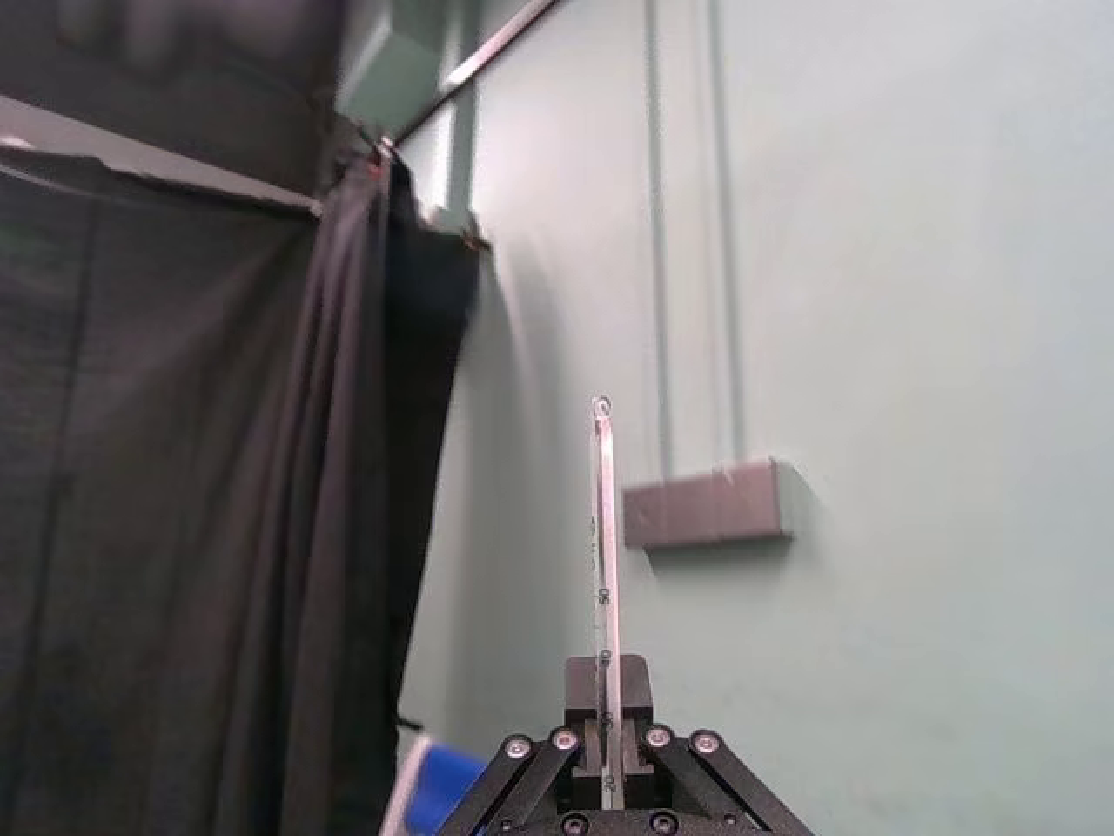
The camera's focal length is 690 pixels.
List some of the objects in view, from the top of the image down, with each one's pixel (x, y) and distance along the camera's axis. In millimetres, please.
black curtain: [221, 417], 1259 mm
gray electrical outlet box: [751, 500], 816 mm
blue and white object: [432, 779], 615 mm

